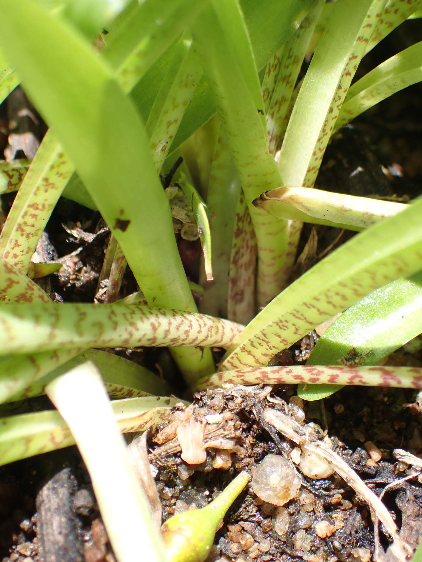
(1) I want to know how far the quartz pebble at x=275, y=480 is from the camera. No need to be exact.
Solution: 5 centimeters
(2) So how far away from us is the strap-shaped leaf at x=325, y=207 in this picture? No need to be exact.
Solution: 5 centimeters
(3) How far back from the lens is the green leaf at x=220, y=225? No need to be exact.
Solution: 7 centimeters
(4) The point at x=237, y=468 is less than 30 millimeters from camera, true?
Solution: no
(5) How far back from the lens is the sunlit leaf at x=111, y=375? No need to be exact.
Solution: 6 centimeters
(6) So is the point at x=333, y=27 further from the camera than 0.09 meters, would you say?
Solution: no
